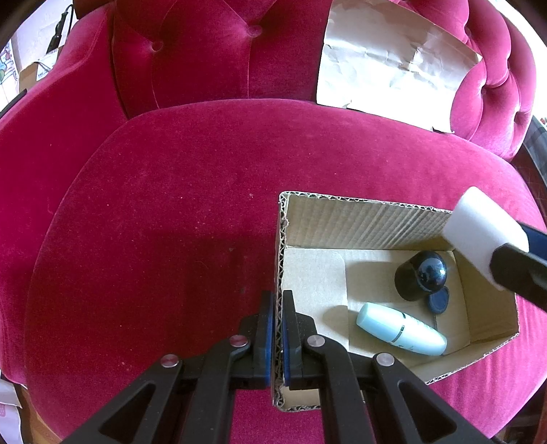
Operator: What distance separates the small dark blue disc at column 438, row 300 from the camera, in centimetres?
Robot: approximately 15.1 cm
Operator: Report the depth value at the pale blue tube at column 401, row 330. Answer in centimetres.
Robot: approximately 12.4 cm
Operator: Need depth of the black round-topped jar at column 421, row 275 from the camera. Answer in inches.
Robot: approximately 5.5 in
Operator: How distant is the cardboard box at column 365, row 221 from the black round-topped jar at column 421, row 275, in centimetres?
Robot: approximately 6.4 cm
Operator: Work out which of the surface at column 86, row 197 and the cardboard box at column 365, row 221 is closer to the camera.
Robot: the cardboard box at column 365, row 221
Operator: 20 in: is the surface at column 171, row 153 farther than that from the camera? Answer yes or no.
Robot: no
